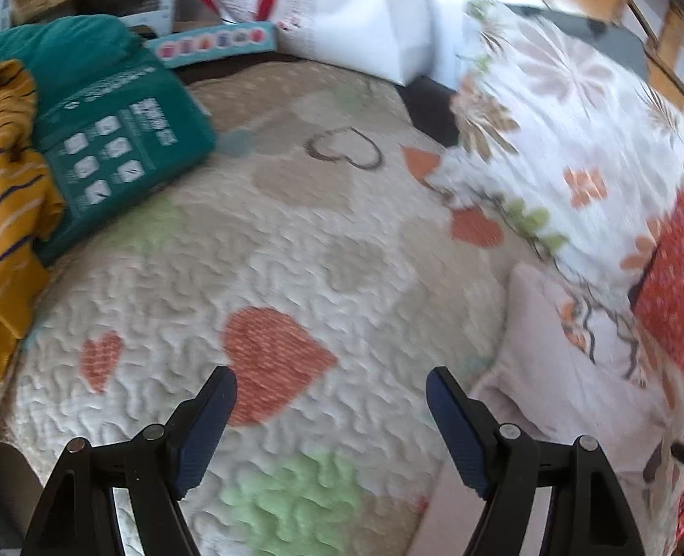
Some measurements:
1. Estimate the camera's range to the surface at 199,149.
0.277 m
2. How far does the surface at 464,376 lie from the point of view of this shot?
0.243 m
3. The surface at 404,145 or the surface at 358,168, which one's closer?
the surface at 358,168
4. Has the surface at 456,290 got more than 0.1 m of space between it and the camera?
yes
5. camera to the surface at 498,135 distance pls
0.360 m
6. Depth estimate for the surface at 513,90, please.
0.336 m
